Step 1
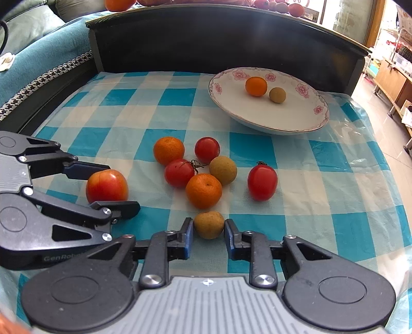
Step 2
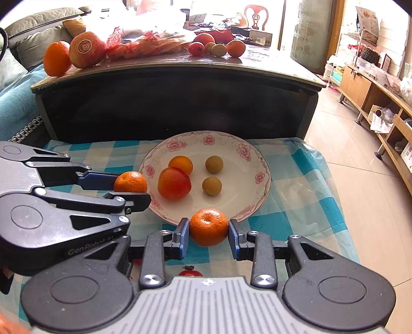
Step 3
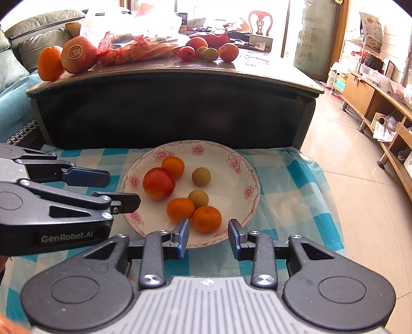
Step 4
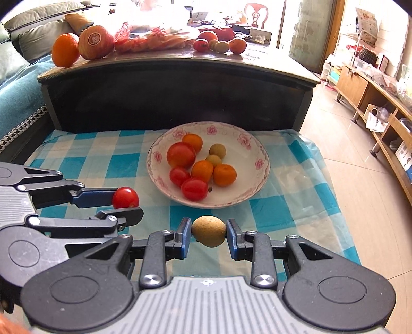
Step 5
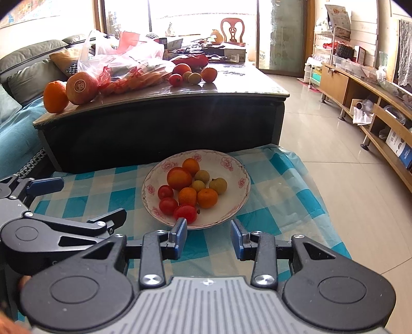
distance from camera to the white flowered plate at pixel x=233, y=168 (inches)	12.9
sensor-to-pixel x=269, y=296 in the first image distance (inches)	1.9
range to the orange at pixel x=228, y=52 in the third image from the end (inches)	10.2
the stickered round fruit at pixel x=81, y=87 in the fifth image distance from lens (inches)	11.8
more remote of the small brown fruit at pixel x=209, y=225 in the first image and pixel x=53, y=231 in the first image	small brown fruit at pixel x=209, y=225 in the first image
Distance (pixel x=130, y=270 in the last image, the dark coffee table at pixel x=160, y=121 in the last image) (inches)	10.3
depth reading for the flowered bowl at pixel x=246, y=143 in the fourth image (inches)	11.8
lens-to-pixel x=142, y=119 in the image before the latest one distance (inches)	13.5
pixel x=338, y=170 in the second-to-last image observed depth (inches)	28.0
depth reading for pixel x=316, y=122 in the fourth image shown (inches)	39.6
